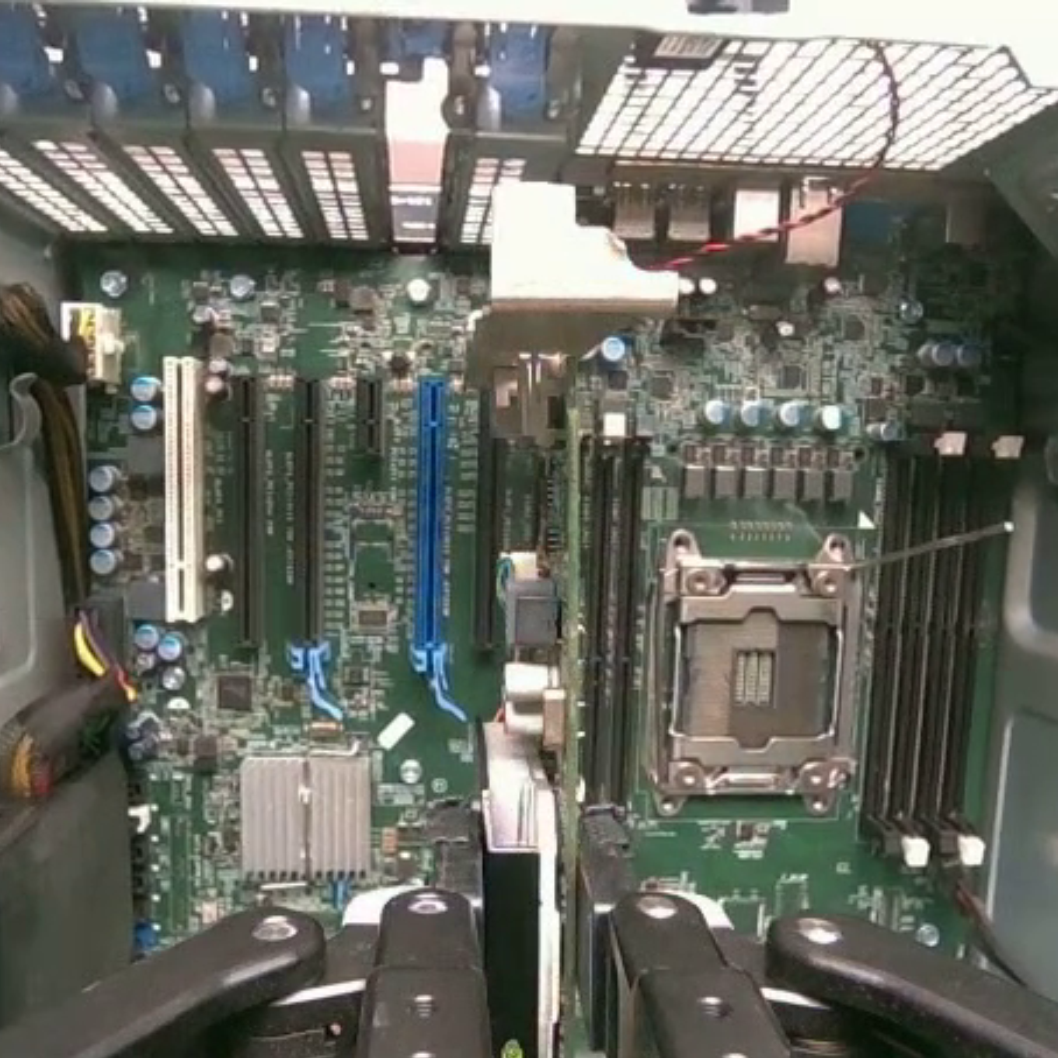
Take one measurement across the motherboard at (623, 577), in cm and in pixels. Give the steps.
Actual span ≈ 31.6 cm
Opposite edges: (94, 577), (993, 577)
Span in the image = 993 − 94 = 899 px
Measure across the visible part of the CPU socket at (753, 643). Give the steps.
Actual span ≈ 8.3 cm
Opposite edges: (749, 793), (756, 560)
Span in the image = √((756 − 749)² + (793 − 560)²) = 233 px
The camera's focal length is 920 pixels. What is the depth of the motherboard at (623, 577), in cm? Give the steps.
Depth = focal length × actual span ÷ span in the image = 920 × 31.6 ÷ 899 = 32.3 cm
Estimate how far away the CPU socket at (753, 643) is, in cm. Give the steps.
Depth = focal length × actual span ÷ span in the image = 920 × 8.3 ÷ 233 = 32.8 cm
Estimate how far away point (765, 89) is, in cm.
21.8
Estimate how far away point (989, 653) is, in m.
0.333
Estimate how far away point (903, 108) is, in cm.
22.8
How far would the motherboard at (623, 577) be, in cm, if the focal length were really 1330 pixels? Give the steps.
Depth = focal length × actual span ÷ span in the image = 1330 × 31.6 ÷ 899 = 46.7 cm
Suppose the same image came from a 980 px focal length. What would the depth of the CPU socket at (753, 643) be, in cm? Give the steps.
Depth = focal length × actual span ÷ span in the image = 980 × 8.3 ÷ 233 = 34.9 cm
